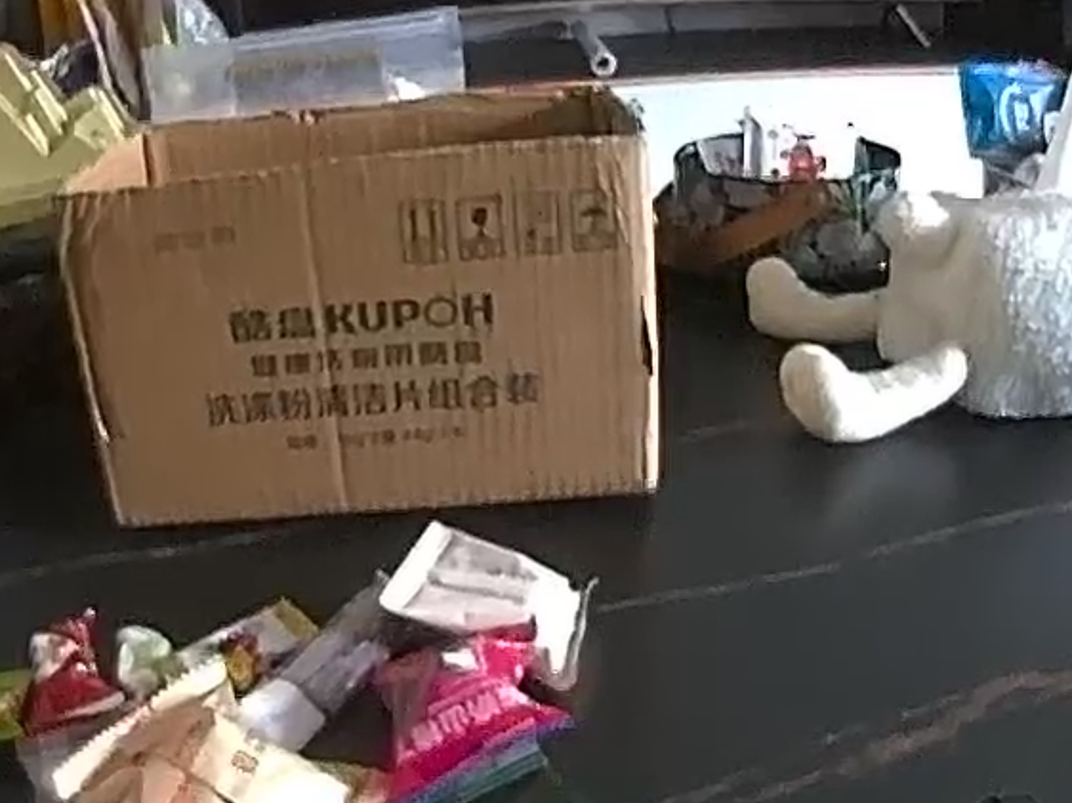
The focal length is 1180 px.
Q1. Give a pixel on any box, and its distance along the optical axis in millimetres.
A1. <376, 330>, 450 mm

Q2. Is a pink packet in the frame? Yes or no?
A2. yes

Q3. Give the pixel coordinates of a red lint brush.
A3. I can't see the red lint brush here.

